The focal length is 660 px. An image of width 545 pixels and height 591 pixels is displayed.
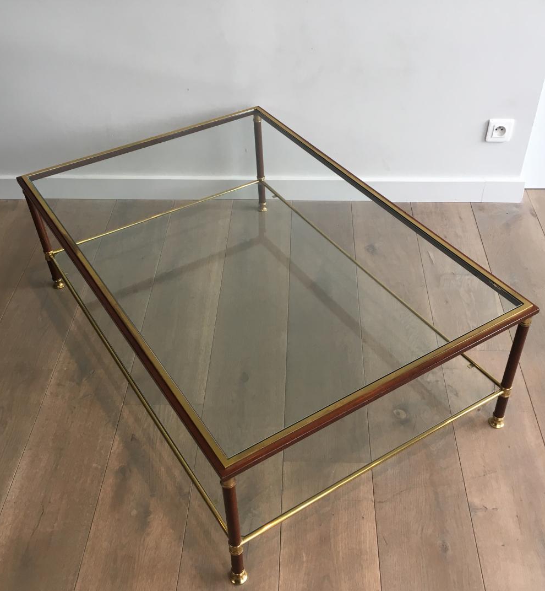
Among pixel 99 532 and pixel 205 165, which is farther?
pixel 205 165

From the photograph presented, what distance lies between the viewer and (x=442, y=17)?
1994 millimetres

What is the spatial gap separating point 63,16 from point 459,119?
1316 mm

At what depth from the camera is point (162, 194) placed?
1955 millimetres

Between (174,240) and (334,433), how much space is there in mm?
654

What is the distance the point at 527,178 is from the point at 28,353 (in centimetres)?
184

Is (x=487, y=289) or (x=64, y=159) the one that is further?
(x=64, y=159)

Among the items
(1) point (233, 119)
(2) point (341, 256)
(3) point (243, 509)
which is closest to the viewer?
(3) point (243, 509)

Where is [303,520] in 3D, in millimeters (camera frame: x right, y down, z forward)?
(72, 515, 1507)

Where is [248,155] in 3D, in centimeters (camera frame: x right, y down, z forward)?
(-8, -44, 207)

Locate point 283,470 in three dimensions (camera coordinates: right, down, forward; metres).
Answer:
(0.03, 0.41, 1.54)

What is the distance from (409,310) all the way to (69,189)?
986 millimetres

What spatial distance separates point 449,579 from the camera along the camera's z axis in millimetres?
1389

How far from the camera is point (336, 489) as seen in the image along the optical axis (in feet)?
4.94

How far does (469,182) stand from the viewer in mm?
2351

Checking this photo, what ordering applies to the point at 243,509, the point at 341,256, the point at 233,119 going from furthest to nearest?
the point at 233,119
the point at 341,256
the point at 243,509

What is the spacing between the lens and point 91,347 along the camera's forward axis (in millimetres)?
1921

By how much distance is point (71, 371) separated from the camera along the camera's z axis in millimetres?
1855

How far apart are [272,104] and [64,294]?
0.92 meters

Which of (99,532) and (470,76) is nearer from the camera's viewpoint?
(99,532)

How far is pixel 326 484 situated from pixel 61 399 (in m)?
0.75

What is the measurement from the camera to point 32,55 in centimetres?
213

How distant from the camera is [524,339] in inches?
56.8
